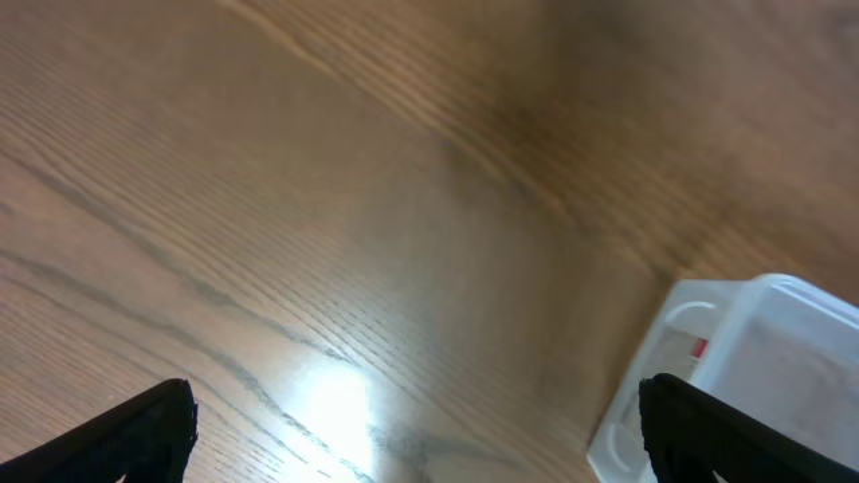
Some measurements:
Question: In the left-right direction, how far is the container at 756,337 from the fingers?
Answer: 25.6 cm right

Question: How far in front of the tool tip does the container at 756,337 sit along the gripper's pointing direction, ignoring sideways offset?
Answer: 20.3 cm

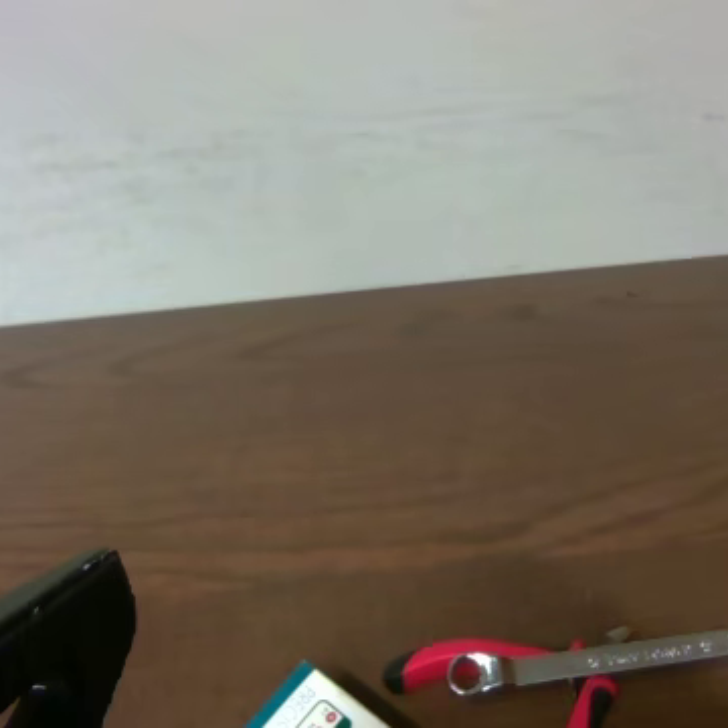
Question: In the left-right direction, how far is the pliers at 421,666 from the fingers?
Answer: 0.3 cm left

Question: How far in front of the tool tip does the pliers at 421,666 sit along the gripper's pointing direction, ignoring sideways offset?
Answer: 11.8 cm

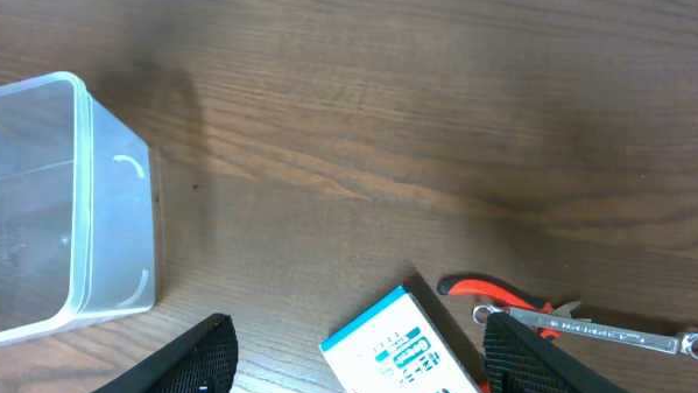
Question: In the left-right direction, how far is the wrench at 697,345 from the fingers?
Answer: 24.2 cm right

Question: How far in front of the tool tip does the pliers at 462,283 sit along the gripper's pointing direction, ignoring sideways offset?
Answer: 16.6 cm

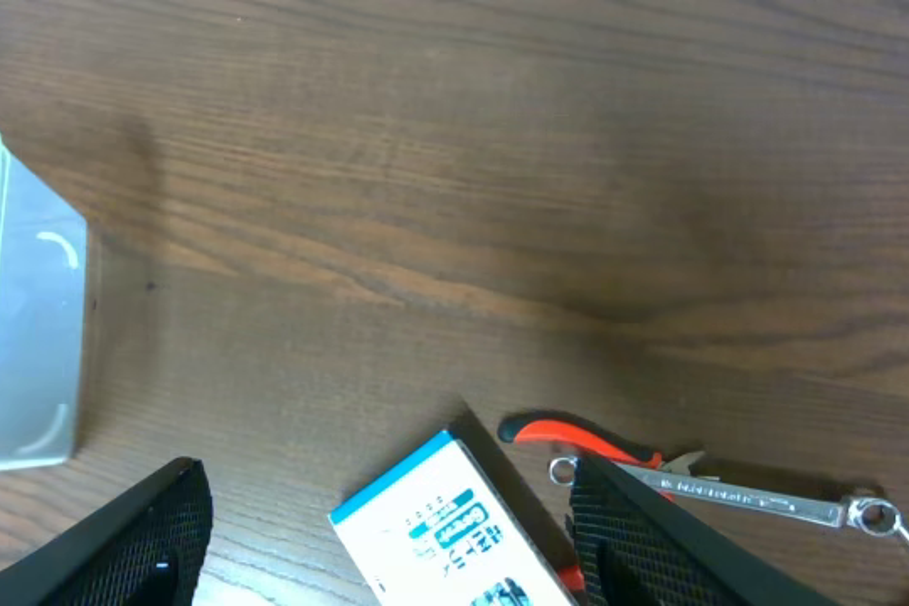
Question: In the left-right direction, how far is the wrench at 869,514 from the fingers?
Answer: 24.0 cm right

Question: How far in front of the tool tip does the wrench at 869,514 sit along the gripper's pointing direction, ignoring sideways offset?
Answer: 12.9 cm

